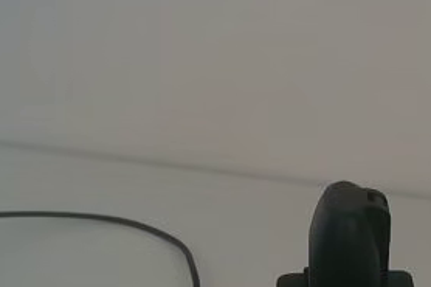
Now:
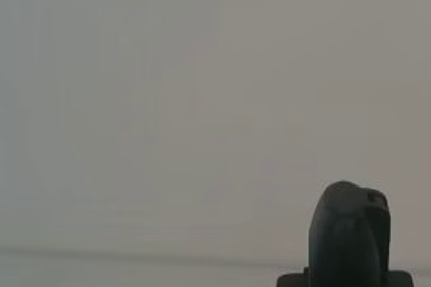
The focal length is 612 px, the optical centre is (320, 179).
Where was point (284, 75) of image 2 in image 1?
out of view
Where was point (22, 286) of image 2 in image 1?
out of view
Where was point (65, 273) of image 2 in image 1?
out of view
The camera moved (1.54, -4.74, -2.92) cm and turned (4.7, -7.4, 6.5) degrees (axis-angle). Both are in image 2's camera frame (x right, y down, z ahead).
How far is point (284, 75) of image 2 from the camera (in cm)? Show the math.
Same point in image 1: out of view, so can't triangulate
Depth by eye ≈ 55.7 cm
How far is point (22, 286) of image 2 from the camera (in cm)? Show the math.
Same point in image 1: out of view, so can't triangulate
Depth by eye ≈ 63.7 cm
